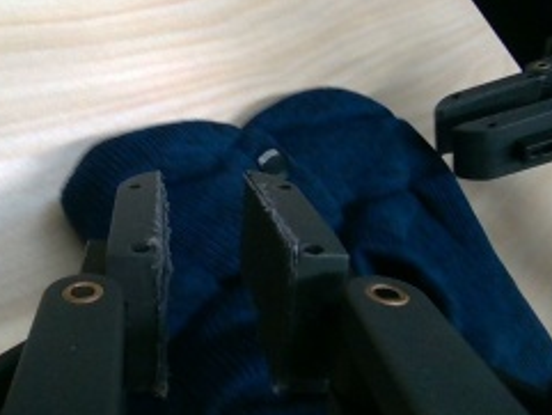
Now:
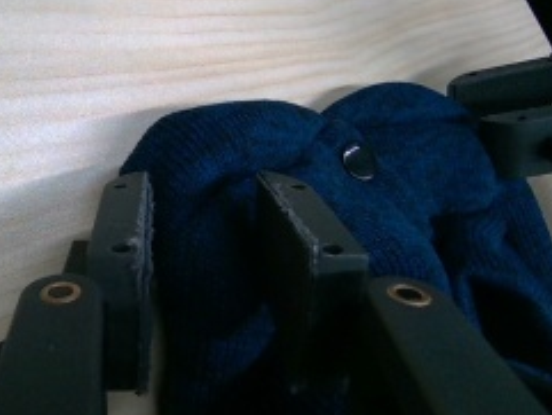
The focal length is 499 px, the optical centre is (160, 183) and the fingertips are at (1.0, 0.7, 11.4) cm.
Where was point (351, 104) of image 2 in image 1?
[271, 113]
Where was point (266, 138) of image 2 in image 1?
[180, 153]
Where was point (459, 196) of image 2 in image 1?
[369, 182]
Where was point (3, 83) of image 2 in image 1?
out of view
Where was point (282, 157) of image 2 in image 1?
[198, 167]
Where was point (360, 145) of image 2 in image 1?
[276, 149]
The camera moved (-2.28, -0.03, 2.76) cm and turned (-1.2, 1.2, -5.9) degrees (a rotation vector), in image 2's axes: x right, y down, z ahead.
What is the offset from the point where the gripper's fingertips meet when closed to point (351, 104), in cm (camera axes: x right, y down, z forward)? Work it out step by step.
Match in image 1: (271, 113)
Lens distortion: small
With the camera's turn undone = (271, 113) rotated by (1.2, -1.2, 5.9) degrees = (268, 114)
Parallax in x = 268 - 351 = -83 px
Pixels from centre = 268 - 160 = 108 px
Depth = (focal length * move right - pixels from centre * move ahead) / parallax = (499 * (-2.28) - 108 * 2.76) / (-83) = (-1137.72 - 298.08) / (-83) = -1435.8 / (-83) = 17.3 cm
Right of the camera = (x - centre x) * depth / focal length = (351 - 160) * 17.3 / 499 = 6.6 cm
Down from the camera = (y - centre y) * depth / focal length = (104 - 183) * 17.3 / 499 = -2.7 cm
Offset = (right, down, depth) - fingertips = (6.6, -2.7, 17.3) - (1.0, 0.7, 11.4) = (5.6, -3.4, 5.9) cm
Between the fingers? no
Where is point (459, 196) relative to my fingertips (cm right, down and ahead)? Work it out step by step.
Match in image 1: (369, 182)
Lens distortion: small
With the camera's turn undone = (369, 182) rotated by (1.2, -1.2, 5.9) degrees = (356, 192)
Parallax in x = 356 - 459 = -103 px
Pixels from centre = 356 - 160 = 196 px
Depth = (focal length * move right - pixels from centre * move ahead) / parallax = (499 * (-2.28) - 196 * 2.76) / (-103) = (-1137.72 - 540.96) / (-103) = -1678.68 / (-103) = 16.3 cm
Right of the camera = (x - centre x) * depth / focal length = (459 - 160) * 16.3 / 499 = 9.8 cm
Down from the camera = (y - centre y) * depth / focal length = (196 - 183) * 16.3 / 499 = 0.4 cm
Offset = (right, down, depth) - fingertips = (9.8, 0.4, 16.3) - (1.0, 0.7, 11.4) = (8.8, -0.3, 4.9) cm
Between the fingers? no
